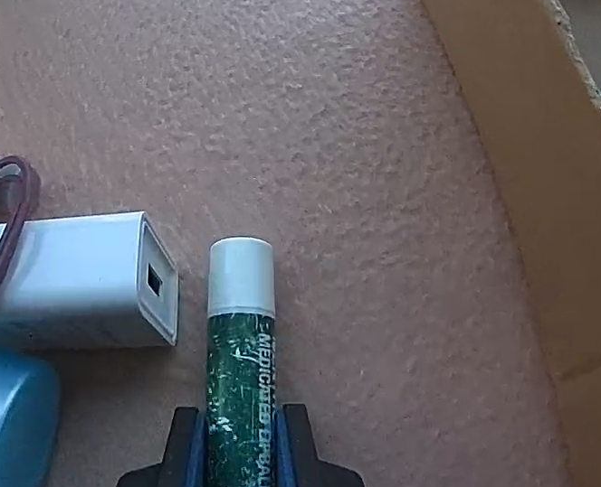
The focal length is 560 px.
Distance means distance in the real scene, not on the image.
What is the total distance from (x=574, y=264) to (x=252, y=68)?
0.356 feet

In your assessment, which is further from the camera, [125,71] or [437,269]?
[125,71]

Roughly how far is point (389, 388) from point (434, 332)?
0.70 inches

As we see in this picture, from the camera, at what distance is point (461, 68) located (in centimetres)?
15.0

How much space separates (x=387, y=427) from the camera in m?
0.12

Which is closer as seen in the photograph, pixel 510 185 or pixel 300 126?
pixel 510 185

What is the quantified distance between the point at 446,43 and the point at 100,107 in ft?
0.35

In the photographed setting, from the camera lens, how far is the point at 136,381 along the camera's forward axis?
0.424 feet

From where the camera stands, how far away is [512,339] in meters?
0.13

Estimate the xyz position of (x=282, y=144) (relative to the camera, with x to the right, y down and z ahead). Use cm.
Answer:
(-0.5, -2.8, 15.3)

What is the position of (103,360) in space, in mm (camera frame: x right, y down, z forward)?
(-49, 29, 131)

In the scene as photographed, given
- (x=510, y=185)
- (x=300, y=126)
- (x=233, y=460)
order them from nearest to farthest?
(x=233, y=460) → (x=510, y=185) → (x=300, y=126)

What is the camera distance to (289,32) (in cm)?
17.0

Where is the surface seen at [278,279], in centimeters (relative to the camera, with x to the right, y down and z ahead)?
(-0.5, 0.9, 13.8)

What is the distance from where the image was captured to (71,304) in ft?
0.34

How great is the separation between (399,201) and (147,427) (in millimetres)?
85

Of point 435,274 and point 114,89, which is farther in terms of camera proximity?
point 114,89

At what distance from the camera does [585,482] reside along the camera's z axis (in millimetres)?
105

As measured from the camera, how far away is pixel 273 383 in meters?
0.12

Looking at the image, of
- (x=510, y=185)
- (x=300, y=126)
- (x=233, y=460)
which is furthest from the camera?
(x=300, y=126)

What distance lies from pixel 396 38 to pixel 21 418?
0.493 ft

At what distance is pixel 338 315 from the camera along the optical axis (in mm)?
134

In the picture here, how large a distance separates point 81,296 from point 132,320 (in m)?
0.01
